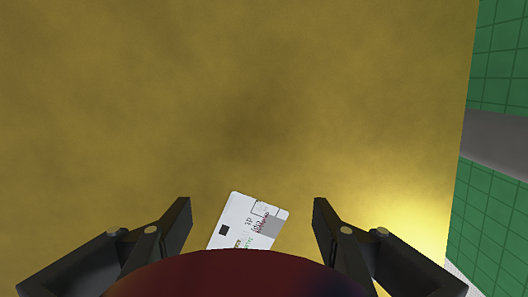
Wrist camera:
Input: Lateral offset direction of the surface at [12, 128] relative to the TCP: left or right?
a) left
b) right
Output: a) left
Input: To center the card on the gripper's axis, what sideways and vertical motion is required?
a) left by 0.7 cm and up by 5.3 cm
b) left by 0.7 cm and down by 5.3 cm
Output: b) left by 0.7 cm and down by 5.3 cm
Input: Aligning with the surface at [128, 54]. Lateral correction? Vertical correction?
a) right by 8.7 cm and up by 8.6 cm
b) left by 8.7 cm and down by 8.6 cm
c) left by 8.7 cm and up by 8.6 cm
d) right by 8.7 cm and down by 8.6 cm
Output: c) left by 8.7 cm and up by 8.6 cm
Input: Using the camera on my hand, how far up or down is the surface at [60, 51] from where I point?
a) up by 8.8 cm
b) down by 8.8 cm
Output: a) up by 8.8 cm
